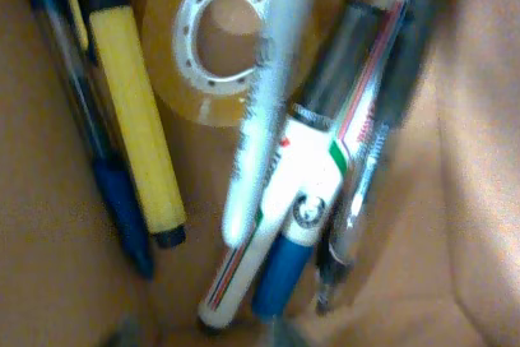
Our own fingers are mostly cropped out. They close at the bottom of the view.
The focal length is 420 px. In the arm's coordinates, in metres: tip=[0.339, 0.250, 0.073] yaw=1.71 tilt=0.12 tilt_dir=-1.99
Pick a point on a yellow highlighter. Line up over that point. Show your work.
Yellow highlighter: at (162, 184)
Spot straight below the gripper: (228, 204)
Gap right in the image ≈ -0.022 m
Gap up in the image ≈ 0.015 m
Image right, in the arm's axes = (cos(yaw), sin(yaw)) = (cos(1.71), sin(1.71)) = (-0.139, 0.990)
Image up, in the arm's axes = (-sin(yaw), cos(yaw)) = (-0.990, -0.139)
Move = gap right · image right + gap up · image up = -0.022 · (-0.139, 0.990) + 0.015 · (-0.990, -0.139) = (-0.012, -0.024) m
Target = tip + move = (0.339, 0.250) + (-0.012, -0.024) = (0.327, 0.226) m
Distance to move = √((-0.012)² + (-0.024)²) = 0.027 m
Lined up to begin with (within 0.02 m)? 0.027 ≥ 0.02, so no
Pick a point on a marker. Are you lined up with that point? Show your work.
Marker: at (346, 50)
Spot straight below the gripper: (228, 204)
Gap right in the image ≈ 0.036 m
Gap up in the image ≈ 0.060 m
Image right, in the arm's axes = (cos(yaw), sin(yaw)) = (cos(1.71), sin(1.71)) = (-0.139, 0.990)
Image up, in the arm's axes = (-sin(yaw), cos(yaw)) = (-0.990, -0.139)
Move = gap right · image right + gap up · image up = 0.036 · (-0.139, 0.990) + 0.060 · (-0.990, -0.139) = (-0.064, 0.027) m
Target = tip + move = (0.339, 0.250) + (-0.064, 0.027) = (0.275, 0.277) m
Distance to move = √((-0.064)² + 0.027²) = 0.069 m
Lined up (within 0.02 m)? 0.069 ≥ 0.02, so no
